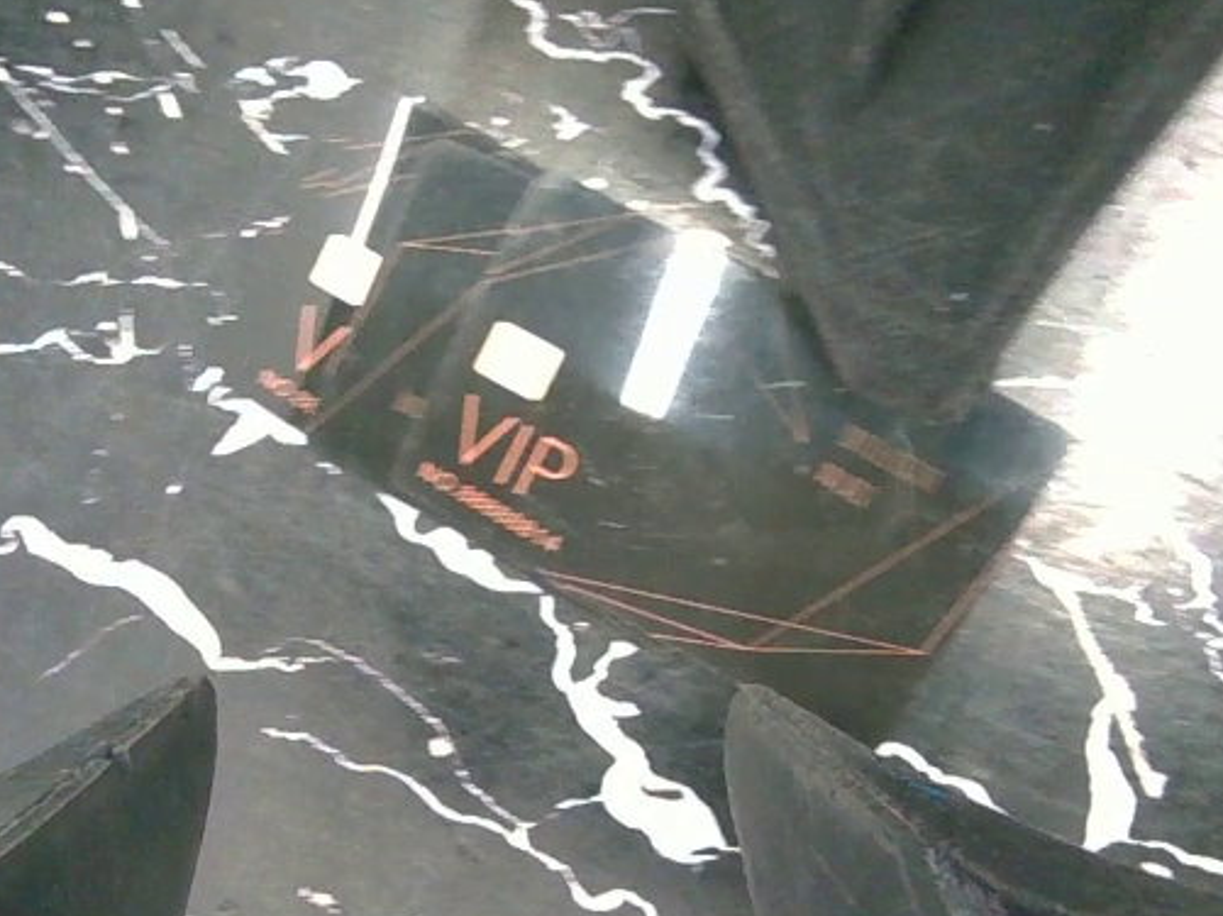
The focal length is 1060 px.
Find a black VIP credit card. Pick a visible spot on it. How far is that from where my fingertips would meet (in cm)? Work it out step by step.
Where the fingertips would meet: at (464, 707), depth ~ 14.9 cm
Black VIP credit card: at (567, 382), depth ~ 16.2 cm
Forward = object depth - fingertip depth = 16.2 - 14.9 = 1.3 cm
Right of the fingertips ~ 1.6 cm
Down from the fingertips ~ -4.8 cm
Straight-line distance = sqrt(forward**2 + right**2 + down**2) = sqrt(1.3**2 + 1.6**2 + (-4.8)**2) = 5.2 cm
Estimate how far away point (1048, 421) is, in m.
0.15
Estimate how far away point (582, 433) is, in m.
0.16
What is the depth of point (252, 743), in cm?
18.9
